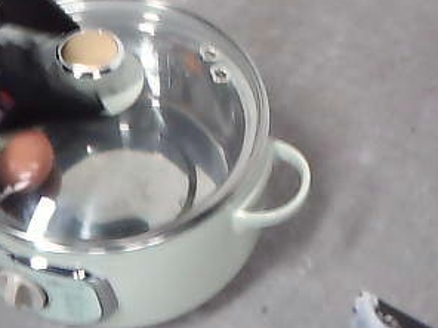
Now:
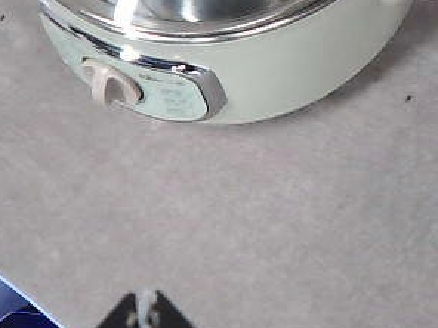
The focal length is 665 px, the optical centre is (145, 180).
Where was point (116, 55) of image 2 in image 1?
[27, 264]
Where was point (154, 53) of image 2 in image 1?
[59, 262]
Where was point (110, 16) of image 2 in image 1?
[24, 231]
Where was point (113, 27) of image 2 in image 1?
[25, 241]
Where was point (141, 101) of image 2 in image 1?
[46, 305]
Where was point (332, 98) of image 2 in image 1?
[204, 309]
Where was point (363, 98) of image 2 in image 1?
[229, 310]
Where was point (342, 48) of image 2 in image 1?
[207, 263]
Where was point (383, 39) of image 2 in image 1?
[239, 260]
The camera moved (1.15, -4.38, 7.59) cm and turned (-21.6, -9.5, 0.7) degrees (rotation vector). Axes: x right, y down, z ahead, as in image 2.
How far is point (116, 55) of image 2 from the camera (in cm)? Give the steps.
Match in image 1: (27, 264)
Lens distortion: small
Corrected for the turn = (27, 264) rotated by (21.6, 9.5, -0.7) degrees = (138, 10)
Parallax in y = 10 − 55 = -45 px
Pixels from centre = 10 − 180 = -170 px
Depth = (focal length × move down − pixels from centre × move ahead) / parallax = (665 × (-4.38) − (-170) × 7.59) / (-45) = (-2912.7 − (-1290.3)) / (-45) = -1622.4 / (-45) = 36.1 cm
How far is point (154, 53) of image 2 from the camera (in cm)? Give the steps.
Match in image 1: (59, 262)
Lens distortion: small
Corrected for the turn = (59, 262) rotated by (21.6, 9.5, -0.7) degrees = (170, 7)
Parallax in y = 7 − 53 = -46 px
Pixels from centre = 7 − 180 = -173 px
Depth = (focal length × move down − pixels from centre × move ahead) / parallax = (665 × (-4.38) − (-173) × 7.59) / (-46) = (-2912.7 − (-1313.07)) / (-46) = -1599.63 / (-46) = 34.8 cm
